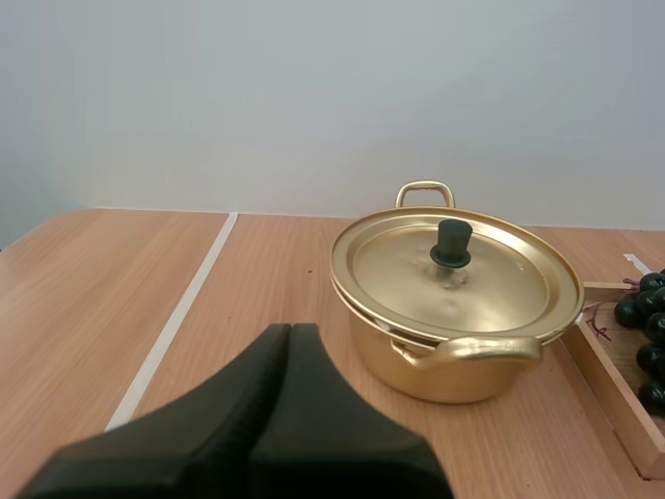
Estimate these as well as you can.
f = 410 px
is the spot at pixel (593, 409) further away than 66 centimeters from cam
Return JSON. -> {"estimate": false}
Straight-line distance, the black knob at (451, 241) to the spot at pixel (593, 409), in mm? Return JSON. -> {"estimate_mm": 150}
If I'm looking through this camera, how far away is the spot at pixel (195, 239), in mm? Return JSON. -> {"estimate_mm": 453}
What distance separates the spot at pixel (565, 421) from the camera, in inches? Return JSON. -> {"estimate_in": 10.4}
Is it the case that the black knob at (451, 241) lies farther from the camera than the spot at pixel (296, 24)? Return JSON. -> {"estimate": false}
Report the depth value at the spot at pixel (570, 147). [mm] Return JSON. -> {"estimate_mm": 445}
